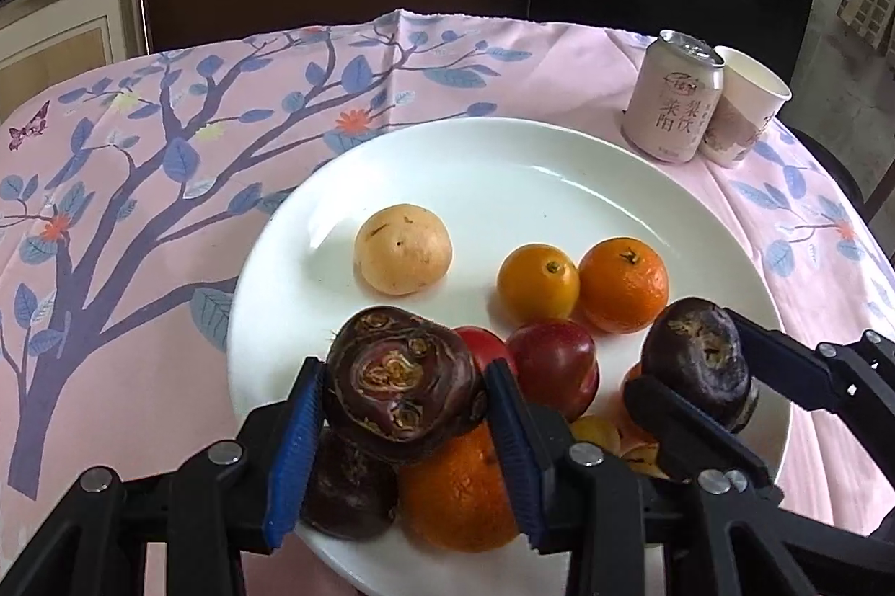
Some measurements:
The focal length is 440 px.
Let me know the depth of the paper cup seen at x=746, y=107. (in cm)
24.4 cm
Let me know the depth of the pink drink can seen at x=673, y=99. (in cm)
25.3 cm
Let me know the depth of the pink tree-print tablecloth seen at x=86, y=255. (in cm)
22.4 cm
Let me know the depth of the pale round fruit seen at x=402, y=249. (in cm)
18.6 cm
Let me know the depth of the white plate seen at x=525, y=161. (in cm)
25.2 cm
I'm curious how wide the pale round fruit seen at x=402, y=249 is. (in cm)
4.3 cm
